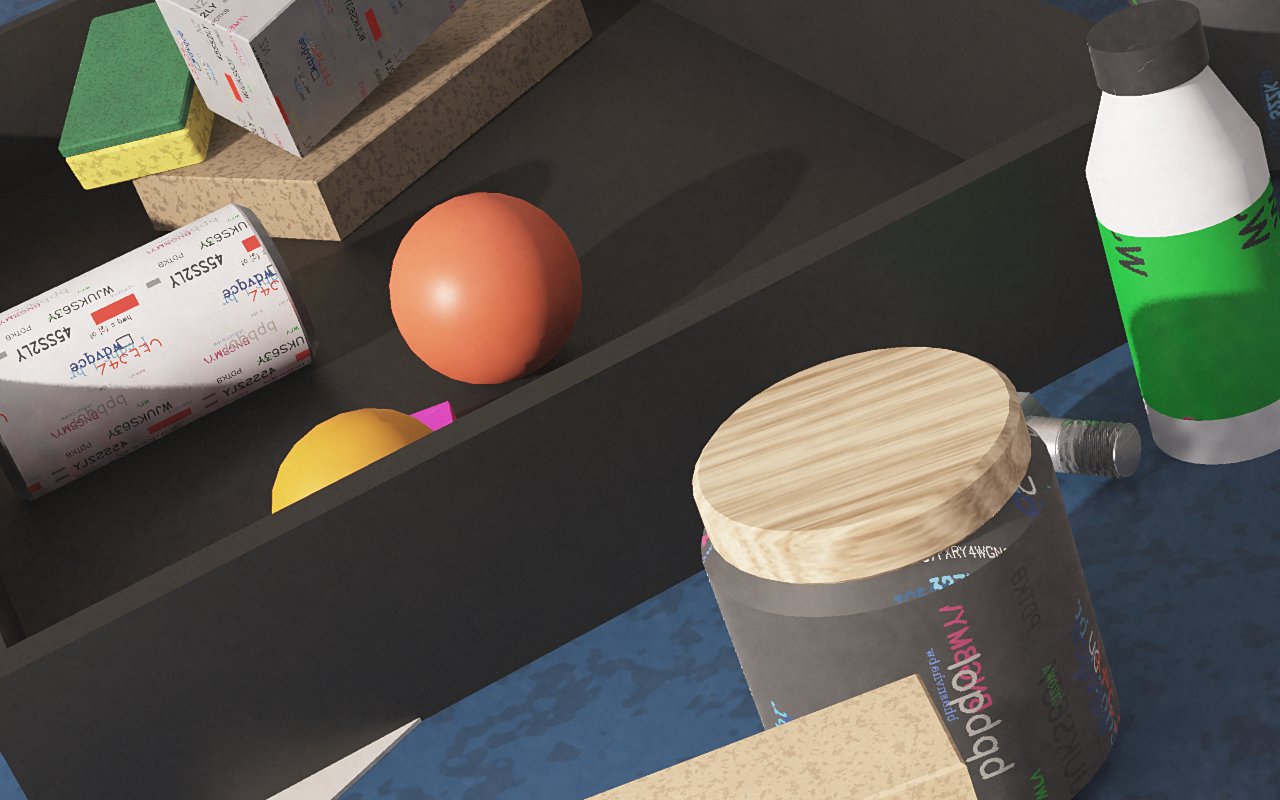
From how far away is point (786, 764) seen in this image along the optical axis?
1.590ft

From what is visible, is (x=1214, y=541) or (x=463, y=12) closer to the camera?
(x=1214, y=541)

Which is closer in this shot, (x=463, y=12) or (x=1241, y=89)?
(x=1241, y=89)

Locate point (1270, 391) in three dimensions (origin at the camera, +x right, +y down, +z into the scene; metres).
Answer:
(0.174, -0.002, 0.681)

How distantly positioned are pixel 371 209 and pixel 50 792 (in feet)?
1.341

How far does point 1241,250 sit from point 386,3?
47.6 cm

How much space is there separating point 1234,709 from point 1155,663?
0.030 meters

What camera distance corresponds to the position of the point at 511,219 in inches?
32.83

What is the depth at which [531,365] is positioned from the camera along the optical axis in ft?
2.775

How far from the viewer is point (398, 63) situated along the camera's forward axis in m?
1.054

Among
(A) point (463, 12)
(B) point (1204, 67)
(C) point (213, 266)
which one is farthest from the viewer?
(A) point (463, 12)

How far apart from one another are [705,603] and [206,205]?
0.427 meters

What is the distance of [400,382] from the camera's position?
89.1 cm

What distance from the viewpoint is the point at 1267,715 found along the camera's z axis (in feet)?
1.958

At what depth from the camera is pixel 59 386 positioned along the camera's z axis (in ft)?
2.850

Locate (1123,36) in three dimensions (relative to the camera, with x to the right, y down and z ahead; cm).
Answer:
(12.8, -9.6, 64.9)

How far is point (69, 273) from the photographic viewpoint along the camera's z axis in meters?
1.085
